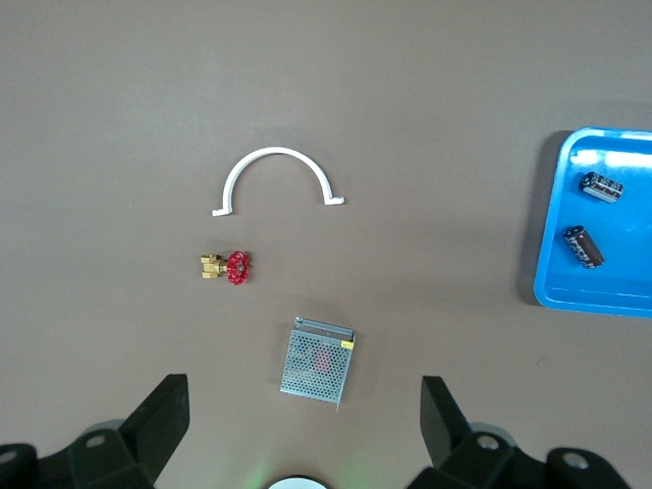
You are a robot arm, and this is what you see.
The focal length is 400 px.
camera-to-white curved clip at (331, 201) distance: 58.3 centimeters
finger alignment to the white curved clip at (331, 201): 1.3 centimeters to the right, 9.5 centimeters up
